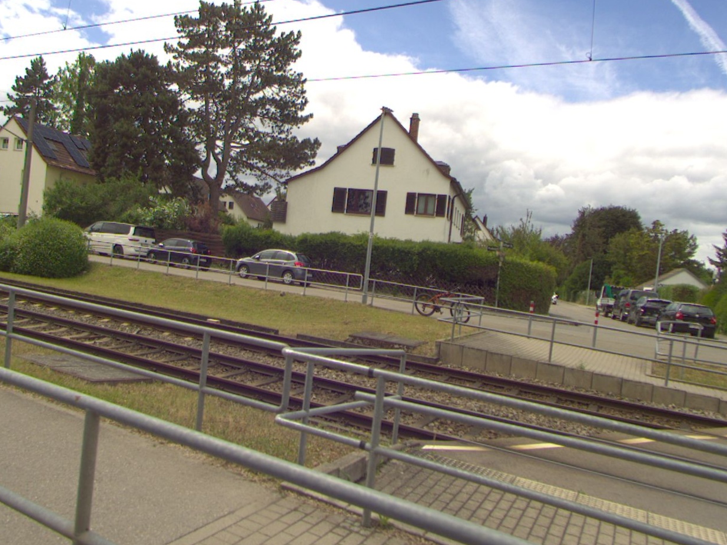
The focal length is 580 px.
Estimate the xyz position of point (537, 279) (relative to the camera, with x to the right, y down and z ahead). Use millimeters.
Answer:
(7521, 315, 26160)

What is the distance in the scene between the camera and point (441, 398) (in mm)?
9153

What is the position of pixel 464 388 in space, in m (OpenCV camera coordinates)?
(1.67, 1.86, 9.88)

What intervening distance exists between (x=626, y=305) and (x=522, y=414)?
2984 centimetres

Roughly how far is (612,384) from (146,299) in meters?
13.8

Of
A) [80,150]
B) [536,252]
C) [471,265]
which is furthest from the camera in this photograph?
[80,150]

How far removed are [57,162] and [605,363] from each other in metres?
48.3

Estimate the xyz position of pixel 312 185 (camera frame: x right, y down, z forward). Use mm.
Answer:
(-3182, -5138, 35431)

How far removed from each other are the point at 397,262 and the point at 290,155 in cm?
2318

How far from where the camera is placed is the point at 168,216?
33784 mm

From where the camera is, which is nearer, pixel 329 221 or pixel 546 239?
pixel 546 239

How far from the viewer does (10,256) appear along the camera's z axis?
22285mm

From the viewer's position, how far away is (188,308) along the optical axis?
1754cm

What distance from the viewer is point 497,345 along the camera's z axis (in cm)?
1401

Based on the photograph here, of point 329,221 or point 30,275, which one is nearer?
point 30,275

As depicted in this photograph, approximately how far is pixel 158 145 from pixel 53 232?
2445cm

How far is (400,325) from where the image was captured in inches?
625

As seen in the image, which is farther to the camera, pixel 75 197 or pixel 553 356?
pixel 75 197

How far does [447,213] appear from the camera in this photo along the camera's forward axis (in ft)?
110

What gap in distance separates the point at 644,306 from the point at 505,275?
384 inches

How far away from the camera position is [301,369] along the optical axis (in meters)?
10.3

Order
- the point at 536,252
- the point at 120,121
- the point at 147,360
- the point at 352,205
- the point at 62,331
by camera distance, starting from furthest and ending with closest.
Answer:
the point at 120,121 → the point at 352,205 → the point at 536,252 → the point at 62,331 → the point at 147,360

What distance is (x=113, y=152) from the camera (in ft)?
146
